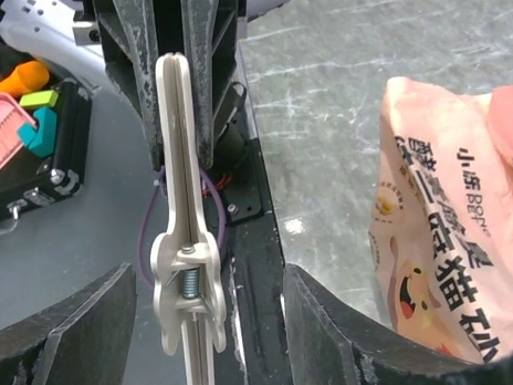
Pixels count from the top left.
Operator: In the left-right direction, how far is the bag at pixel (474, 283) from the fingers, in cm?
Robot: 14.5 right
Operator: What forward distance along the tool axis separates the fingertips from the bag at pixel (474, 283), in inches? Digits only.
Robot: 1.8
